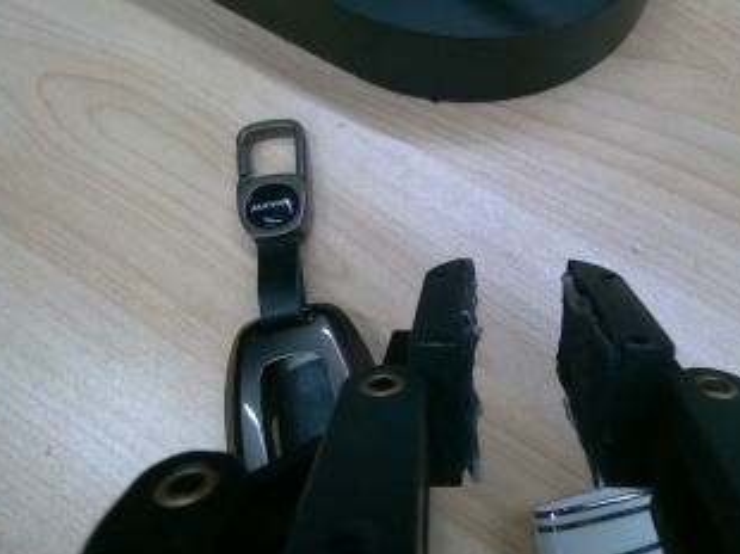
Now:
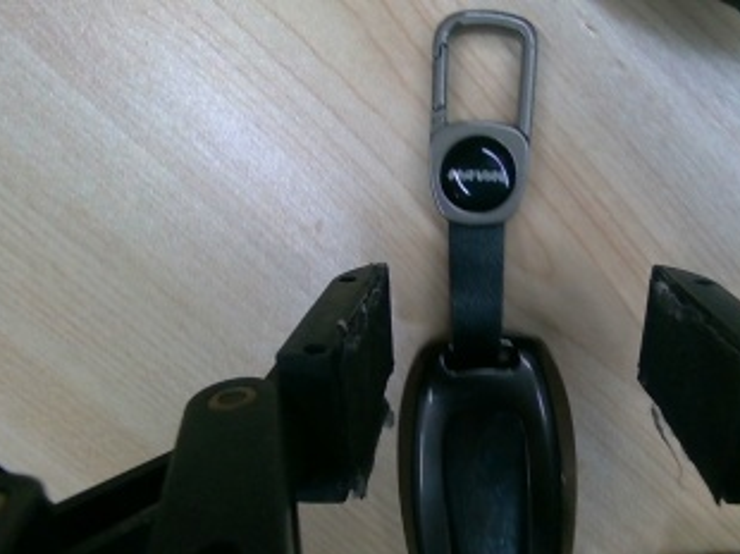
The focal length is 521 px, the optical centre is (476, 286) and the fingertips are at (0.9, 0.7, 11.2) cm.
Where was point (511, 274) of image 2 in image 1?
[313, 278]
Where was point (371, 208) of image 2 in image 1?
[204, 256]
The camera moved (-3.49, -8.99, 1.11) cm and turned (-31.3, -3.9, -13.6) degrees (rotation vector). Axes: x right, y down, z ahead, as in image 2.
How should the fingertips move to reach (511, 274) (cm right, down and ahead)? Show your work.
Match in image 1: (313, 278)
Lens distortion: small
With the camera's turn undone = (313, 278) rotated by (31.3, 3.9, 13.6) degrees = (369, -80)
Disparity in y = -80 - 274 = -354 px
Pixels from centre = -80 - 286 = -366 px
Depth = (focal length · move down - pixels from centre · move ahead) / disparity = (521 · (-8.99) - (-366) · 1.11) / (-354) = (-4683.79 - (-406.26)) / (-354) = -4277.53 / (-354) = 12.1 cm
Right of the camera = (x - centre x) · depth / focal length = (511 - 476) · 12.1 / 521 = 0.8 cm
Down from the camera = (y - centre y) · depth / focal length = (274 - 286) · 12.1 / 521 = -0.3 cm
Offset = (right, down, depth) - fingertips = (0.8, -0.3, 12.1) - (0.9, 0.7, 11.2) = (-0.1, -1.0, 0.9) cm
Would closing now pinch that exact spot? maybe
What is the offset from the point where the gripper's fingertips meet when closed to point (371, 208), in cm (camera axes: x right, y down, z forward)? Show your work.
Match in image 1: (204, 256)
Lens distortion: small
With the camera's turn undone = (204, 256) rotated by (31.3, 3.9, 13.6) degrees = (243, -144)
Disparity in y = -144 - 208 = -352 px
Pixels from centre = -144 - 286 = -430 px
Depth = (focal length · move down - pixels from centre · move ahead) / disparity = (521 · (-8.99) - (-430) · 1.11) / (-352) = (-4683.79 - (-477.3)) / (-352) = -4206.49 / (-352) = 12.0 cm
Right of the camera = (x - centre x) · depth / focal length = (371 - 476) · 12.0 / 521 = -2.4 cm
Down from the camera = (y - centre y) · depth / focal length = (208 - 286) · 12.0 / 521 = -1.8 cm
Offset = (right, down, depth) - fingertips = (-2.4, -1.8, 12.0) - (0.9, 0.7, 11.2) = (-3.3, -2.5, 0.8) cm
Would closing now pinch that exact spot? no
